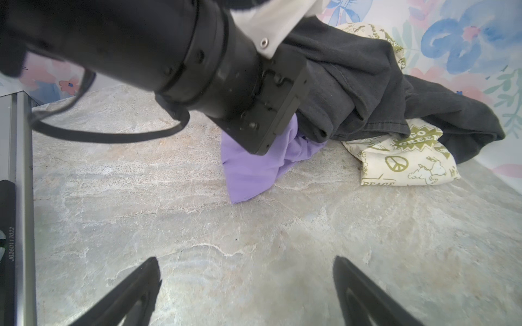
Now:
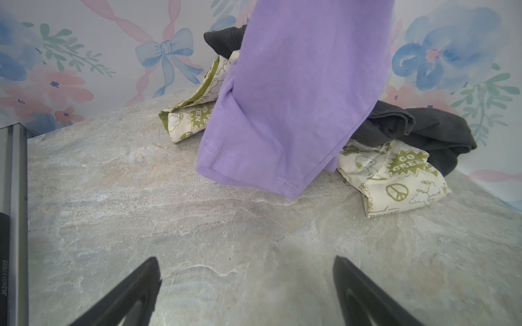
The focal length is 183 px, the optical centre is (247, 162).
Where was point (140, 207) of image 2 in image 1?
[146, 183]
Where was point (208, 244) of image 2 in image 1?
[214, 224]
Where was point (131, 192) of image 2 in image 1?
[137, 167]
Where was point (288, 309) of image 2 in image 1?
[294, 292]
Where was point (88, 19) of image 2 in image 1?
out of view
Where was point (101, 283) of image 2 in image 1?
[106, 255]
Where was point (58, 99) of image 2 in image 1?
[62, 67]
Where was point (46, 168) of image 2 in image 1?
[50, 139]
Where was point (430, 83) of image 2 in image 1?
[463, 66]
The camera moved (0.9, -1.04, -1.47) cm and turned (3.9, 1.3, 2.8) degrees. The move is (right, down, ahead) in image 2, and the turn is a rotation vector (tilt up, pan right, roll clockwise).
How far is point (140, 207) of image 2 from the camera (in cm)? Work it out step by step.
Same point in image 1: (146, 183)
Lens distortion: small
Corrected for the turn = (146, 183) rotated by (-3.9, -1.3, -2.8) degrees = (141, 201)
Shift in y = 201 − 207 = -6 px, too small to triangulate
Depth by eye ≈ 29.8 cm
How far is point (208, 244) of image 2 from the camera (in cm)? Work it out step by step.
Same point in image 1: (214, 224)
Lens distortion: small
Corrected for the turn = (214, 224) rotated by (-3.9, -1.3, -2.8) degrees = (212, 240)
Shift in x = 212 − 208 = 4 px, too small to triangulate
Depth by eye ≈ 27.2 cm
